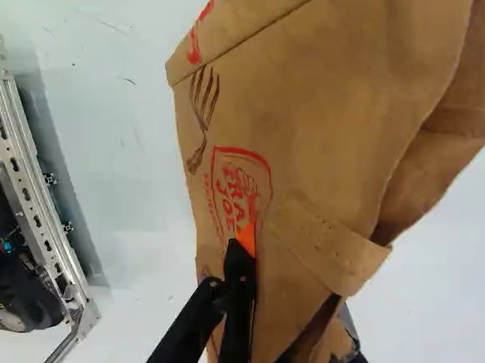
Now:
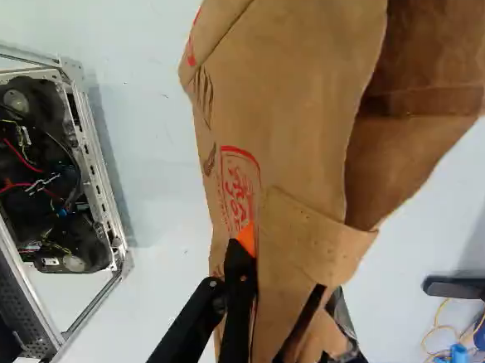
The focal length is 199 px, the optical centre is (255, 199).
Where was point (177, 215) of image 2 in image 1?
[157, 251]
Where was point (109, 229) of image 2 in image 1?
[59, 274]
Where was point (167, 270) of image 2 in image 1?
[147, 318]
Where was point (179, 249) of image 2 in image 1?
[162, 295]
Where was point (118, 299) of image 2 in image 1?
[92, 343]
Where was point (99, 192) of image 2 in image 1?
[38, 225]
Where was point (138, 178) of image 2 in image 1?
[102, 201]
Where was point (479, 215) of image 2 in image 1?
out of view
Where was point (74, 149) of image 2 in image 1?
out of view
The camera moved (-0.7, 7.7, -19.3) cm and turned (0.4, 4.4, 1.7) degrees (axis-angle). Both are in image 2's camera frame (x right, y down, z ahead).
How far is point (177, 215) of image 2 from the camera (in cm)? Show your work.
Match in image 1: (157, 251)
Lens distortion: small
Corrected for the turn = (157, 251) rotated by (-0.4, -4.4, -1.7) degrees = (139, 258)
Shift in y = 258 - 215 = 43 px
Pixels from centre = 258 - 199 = 59 px
Depth = (focal length * move down - pixels from centre * move ahead) / shift = (199 * 7.7 - 59 * (-19.3)) / 43 = (1532.3 - (-1138.7)) / 43 = 2671 / 43 = 62.1 cm
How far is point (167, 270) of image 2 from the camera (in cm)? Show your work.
Match in image 1: (147, 318)
Lens distortion: small
Corrected for the turn = (147, 318) rotated by (-0.4, -4.4, -1.7) degrees = (130, 329)
Shift in y = 329 - 270 = 59 px
Pixels from centre = 329 - 199 = 130 px
Depth = (focal length * move down - pixels from centre * move ahead) / shift = (199 * 7.7 - 130 * (-19.3)) / 59 = (1532.3 - (-2509)) / 59 = 4041.3 / 59 = 68.5 cm
